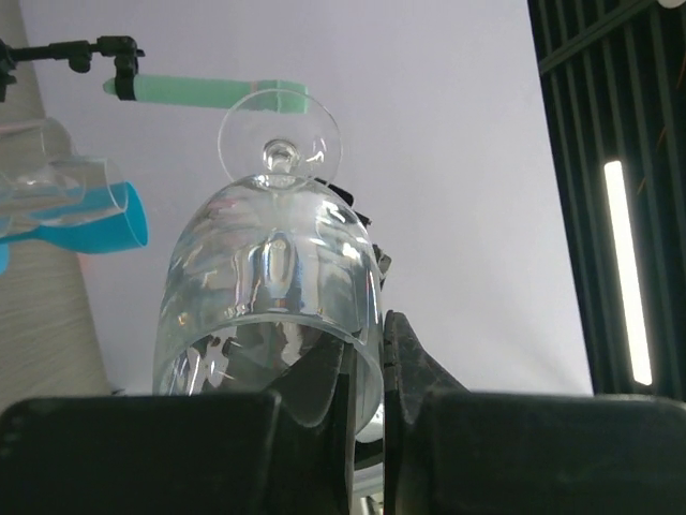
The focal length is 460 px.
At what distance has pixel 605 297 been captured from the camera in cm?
256.8

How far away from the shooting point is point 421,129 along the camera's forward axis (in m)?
0.906

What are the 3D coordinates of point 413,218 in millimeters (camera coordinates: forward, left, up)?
(909, -140, 77)

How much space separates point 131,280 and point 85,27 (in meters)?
0.441

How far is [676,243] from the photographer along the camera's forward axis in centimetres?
208.6

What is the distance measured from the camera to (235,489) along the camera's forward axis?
0.034 m

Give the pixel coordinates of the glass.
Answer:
(268, 279)

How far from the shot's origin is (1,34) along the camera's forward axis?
0.707 meters

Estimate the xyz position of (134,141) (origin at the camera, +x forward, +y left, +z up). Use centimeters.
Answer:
(83.4, 36.4, 20.4)

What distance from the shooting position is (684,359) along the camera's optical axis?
6.967 feet

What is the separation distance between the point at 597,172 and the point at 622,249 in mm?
440

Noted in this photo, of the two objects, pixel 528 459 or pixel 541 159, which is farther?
pixel 541 159

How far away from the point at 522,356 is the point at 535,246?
0.772 feet

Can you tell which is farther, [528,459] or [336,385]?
[336,385]

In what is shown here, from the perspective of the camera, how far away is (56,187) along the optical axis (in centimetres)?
30.2

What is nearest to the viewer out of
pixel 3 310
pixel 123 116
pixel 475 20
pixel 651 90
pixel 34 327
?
pixel 3 310

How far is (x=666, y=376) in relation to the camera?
2.258 m

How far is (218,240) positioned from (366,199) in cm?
76.3
